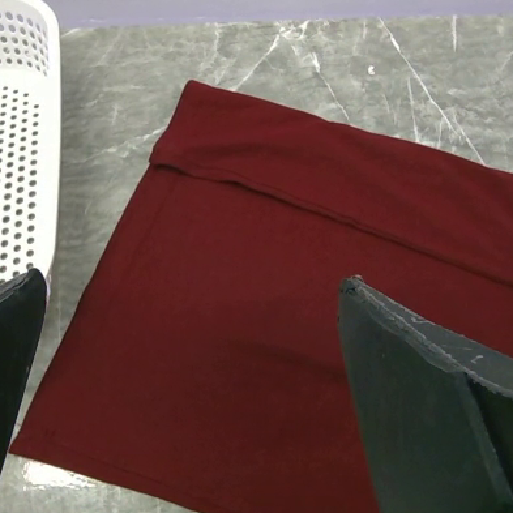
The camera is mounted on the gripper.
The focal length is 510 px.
fingertips to the red cloth at pixel 195,390 along approach axis:
0.06 metres.
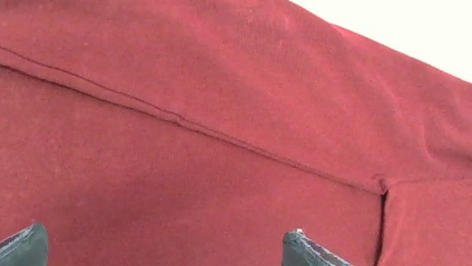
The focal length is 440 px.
fingertips to the red cloth at pixel 68,77 along approach axis:
0.14 metres.
